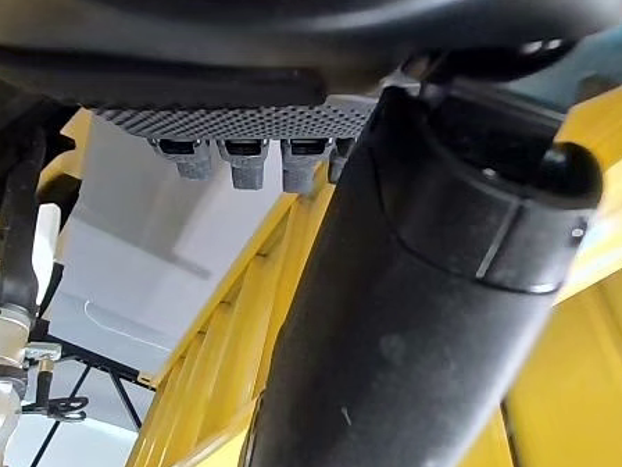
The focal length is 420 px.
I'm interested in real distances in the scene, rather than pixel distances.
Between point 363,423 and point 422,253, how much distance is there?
34 millimetres

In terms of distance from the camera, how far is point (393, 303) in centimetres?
6.8

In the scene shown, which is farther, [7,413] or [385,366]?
[7,413]

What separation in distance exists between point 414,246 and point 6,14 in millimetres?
63

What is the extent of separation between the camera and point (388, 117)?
6.5cm

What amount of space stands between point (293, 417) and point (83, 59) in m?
0.07

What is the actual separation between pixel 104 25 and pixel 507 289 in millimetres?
65

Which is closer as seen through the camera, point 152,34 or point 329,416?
point 152,34

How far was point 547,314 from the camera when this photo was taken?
6.9 cm

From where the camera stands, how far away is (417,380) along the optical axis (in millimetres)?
71

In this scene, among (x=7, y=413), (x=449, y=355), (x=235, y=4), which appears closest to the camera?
(x=235, y=4)

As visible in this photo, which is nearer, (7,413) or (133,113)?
(133,113)

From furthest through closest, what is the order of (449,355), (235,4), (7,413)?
(7,413), (449,355), (235,4)

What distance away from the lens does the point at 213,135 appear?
0.290 feet

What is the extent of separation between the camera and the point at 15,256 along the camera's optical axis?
13.08 inches

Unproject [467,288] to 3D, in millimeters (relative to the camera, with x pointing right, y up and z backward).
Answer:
(23, -8, -65)

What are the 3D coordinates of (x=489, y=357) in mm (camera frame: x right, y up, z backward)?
(28, -20, -69)

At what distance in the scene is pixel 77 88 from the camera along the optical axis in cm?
5.8

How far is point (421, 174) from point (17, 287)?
37.8cm

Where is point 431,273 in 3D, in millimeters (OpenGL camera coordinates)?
(18, -6, -65)

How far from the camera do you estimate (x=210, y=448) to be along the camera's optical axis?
0.45 metres

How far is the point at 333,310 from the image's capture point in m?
0.07
